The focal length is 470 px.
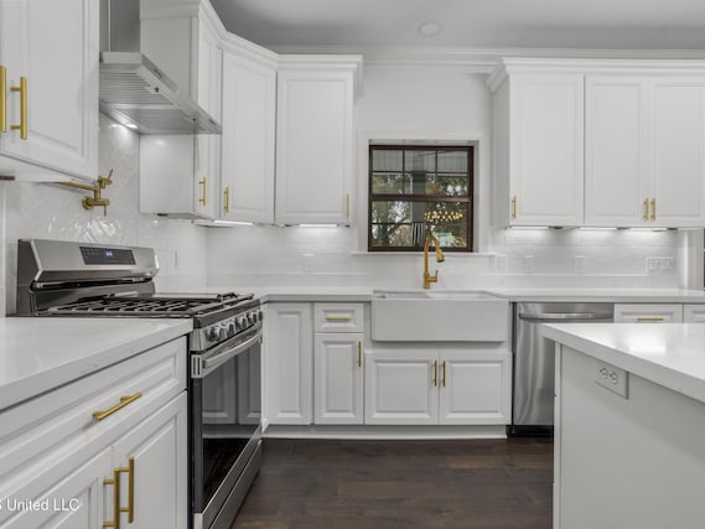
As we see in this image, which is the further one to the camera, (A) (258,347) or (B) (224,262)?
(B) (224,262)

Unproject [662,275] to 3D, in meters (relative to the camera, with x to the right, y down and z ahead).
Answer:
(2.45, 0.09, 3.67)

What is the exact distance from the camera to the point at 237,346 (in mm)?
2049

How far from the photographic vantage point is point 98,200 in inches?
86.9

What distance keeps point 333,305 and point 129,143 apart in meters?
1.47

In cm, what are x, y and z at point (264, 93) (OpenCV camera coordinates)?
(-59, -116, 322)

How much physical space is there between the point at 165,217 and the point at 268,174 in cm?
74

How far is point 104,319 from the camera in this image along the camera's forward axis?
1616 mm

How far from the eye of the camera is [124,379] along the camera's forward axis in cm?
124

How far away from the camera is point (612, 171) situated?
3.28m

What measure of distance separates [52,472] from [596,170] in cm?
345

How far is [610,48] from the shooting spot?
3.62m

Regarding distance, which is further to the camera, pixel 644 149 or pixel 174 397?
pixel 644 149

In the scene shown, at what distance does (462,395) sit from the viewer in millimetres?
2993

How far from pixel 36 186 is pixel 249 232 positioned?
1844 millimetres

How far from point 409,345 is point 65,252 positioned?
1.93 meters

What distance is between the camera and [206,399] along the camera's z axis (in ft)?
5.71

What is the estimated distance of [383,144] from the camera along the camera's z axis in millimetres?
3791

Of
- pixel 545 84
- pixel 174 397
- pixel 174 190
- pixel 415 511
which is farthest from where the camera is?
pixel 545 84

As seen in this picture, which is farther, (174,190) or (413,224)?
(413,224)

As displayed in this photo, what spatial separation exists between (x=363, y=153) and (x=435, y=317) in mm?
1460

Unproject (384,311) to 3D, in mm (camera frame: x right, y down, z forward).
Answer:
(203, 295, 2956)

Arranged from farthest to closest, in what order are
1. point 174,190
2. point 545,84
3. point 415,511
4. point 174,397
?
point 545,84, point 174,190, point 415,511, point 174,397
